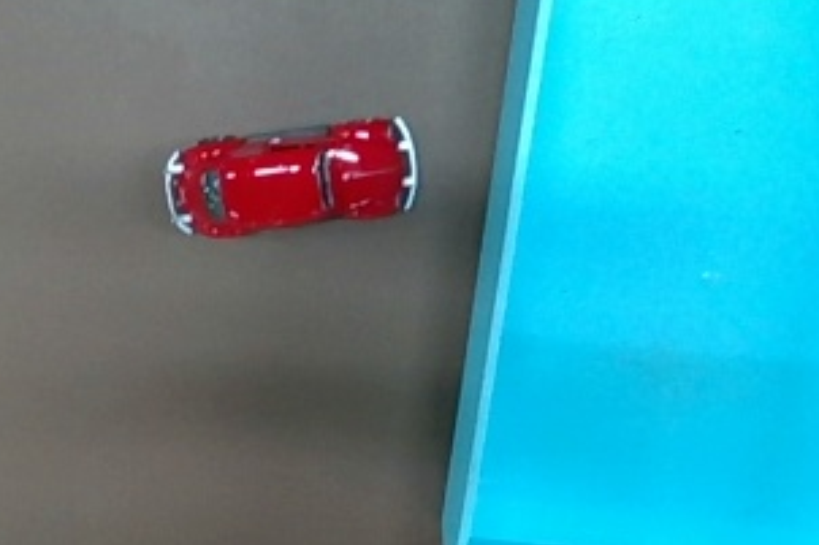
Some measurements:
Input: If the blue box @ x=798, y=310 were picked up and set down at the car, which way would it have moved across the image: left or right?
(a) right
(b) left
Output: (b)
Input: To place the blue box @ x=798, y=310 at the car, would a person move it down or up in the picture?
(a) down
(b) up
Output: (b)
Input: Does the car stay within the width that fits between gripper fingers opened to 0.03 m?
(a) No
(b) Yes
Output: (a)
